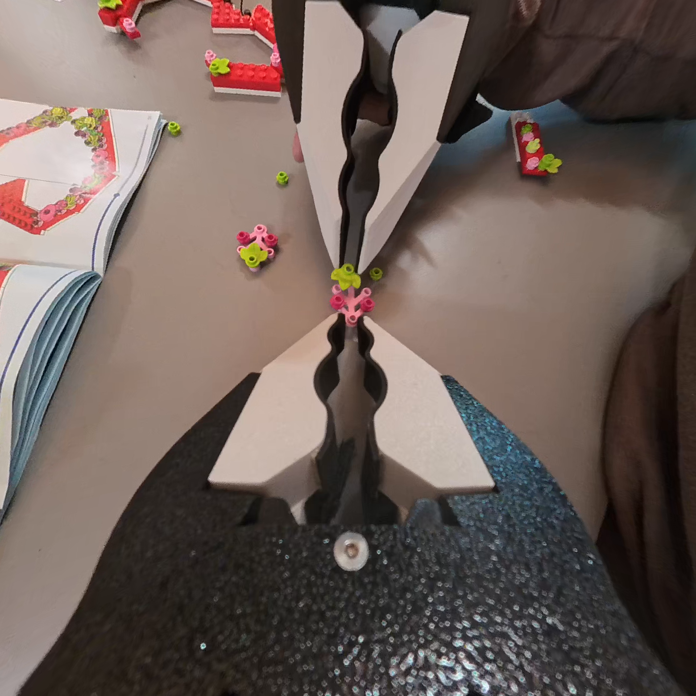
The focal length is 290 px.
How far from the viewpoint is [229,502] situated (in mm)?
60

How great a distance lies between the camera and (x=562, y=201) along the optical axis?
20.3 centimetres

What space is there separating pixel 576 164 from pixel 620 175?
33 mm

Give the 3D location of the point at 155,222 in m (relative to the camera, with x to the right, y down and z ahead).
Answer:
(-0.116, -0.075, 0.176)

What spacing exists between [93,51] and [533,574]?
1.250ft

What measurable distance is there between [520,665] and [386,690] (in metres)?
0.018

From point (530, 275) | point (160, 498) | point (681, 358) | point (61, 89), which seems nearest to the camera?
point (160, 498)

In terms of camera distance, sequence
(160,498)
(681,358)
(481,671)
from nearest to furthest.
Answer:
(481,671) → (160,498) → (681,358)

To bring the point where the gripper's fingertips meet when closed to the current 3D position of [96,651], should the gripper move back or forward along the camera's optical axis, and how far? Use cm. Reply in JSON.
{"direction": "back", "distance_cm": 11.3}

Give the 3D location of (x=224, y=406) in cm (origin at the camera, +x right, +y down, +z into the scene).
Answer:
(-3.5, 1.7, 8.3)

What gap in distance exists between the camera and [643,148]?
0.739 ft

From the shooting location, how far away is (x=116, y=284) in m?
0.161

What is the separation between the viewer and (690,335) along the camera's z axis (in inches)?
4.91

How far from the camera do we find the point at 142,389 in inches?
5.69

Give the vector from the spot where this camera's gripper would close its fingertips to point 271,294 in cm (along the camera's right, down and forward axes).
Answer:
(-4.4, -1.5, 1.4)

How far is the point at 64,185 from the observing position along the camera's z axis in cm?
17.2

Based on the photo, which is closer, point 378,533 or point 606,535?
point 378,533

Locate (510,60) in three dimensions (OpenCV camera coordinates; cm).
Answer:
(10.1, -17.9, 18.2)

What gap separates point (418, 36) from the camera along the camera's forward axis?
113 millimetres

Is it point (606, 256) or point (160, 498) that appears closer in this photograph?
point (160, 498)

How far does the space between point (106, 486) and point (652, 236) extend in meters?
0.348

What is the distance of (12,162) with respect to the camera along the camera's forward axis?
17.6 cm

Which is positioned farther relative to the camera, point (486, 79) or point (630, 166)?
point (630, 166)

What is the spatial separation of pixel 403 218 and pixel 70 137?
0.221 m

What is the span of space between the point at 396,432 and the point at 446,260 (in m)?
0.139

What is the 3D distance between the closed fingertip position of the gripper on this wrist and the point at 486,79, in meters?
0.190

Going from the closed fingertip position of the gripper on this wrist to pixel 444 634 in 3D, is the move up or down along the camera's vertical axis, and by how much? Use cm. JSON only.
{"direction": "down", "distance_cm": 5.6}
